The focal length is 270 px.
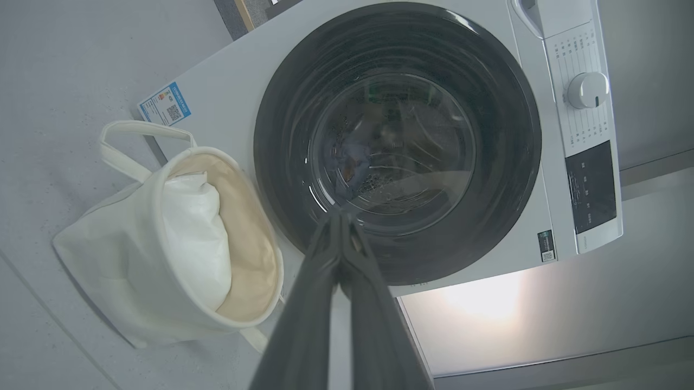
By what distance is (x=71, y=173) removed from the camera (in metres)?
0.443

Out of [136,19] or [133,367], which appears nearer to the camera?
[133,367]

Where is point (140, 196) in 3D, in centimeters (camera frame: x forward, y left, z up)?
(35.2, 27.4, -1.3)

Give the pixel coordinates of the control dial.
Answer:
(589, 89)

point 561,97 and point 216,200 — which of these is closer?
point 561,97

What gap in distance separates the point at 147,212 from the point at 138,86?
47.7 centimetres

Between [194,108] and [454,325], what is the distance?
1.955 m

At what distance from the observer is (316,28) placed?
0.440 meters

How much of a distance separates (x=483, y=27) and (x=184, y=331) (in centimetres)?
64.6

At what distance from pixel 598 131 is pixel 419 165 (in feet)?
0.941

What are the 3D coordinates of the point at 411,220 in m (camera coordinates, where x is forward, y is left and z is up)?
(0.555, -0.139, -0.072)

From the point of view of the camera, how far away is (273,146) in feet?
1.606

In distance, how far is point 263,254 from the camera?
1.882 ft

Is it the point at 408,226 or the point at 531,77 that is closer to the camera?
the point at 531,77

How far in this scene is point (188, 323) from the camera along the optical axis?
0.386 meters

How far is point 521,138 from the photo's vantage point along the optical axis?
1.344 feet

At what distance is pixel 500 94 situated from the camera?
40.2 cm

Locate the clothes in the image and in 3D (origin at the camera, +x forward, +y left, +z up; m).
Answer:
(353, 162), at (0.607, -0.019, 0.054)

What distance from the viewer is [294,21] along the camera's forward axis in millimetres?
446
